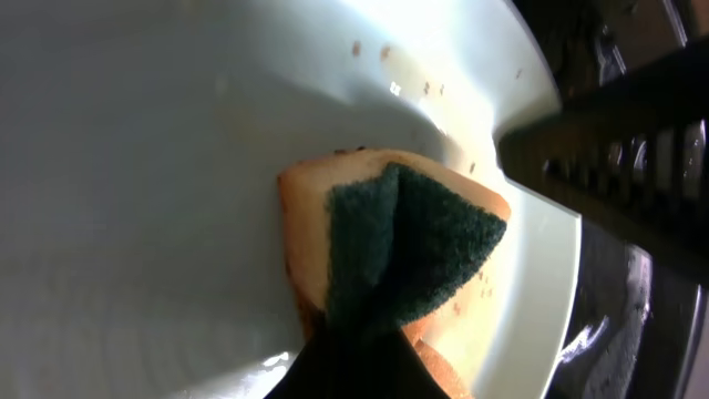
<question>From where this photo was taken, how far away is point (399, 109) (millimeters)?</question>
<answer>Its depth is about 100 mm.</answer>
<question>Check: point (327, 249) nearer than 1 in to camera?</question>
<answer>no</answer>
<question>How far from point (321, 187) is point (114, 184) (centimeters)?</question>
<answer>Close to 4.3 cm.</answer>
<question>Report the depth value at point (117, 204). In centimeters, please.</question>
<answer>The depth is 7.6 cm.</answer>
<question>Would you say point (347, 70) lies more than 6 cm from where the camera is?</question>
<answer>yes</answer>
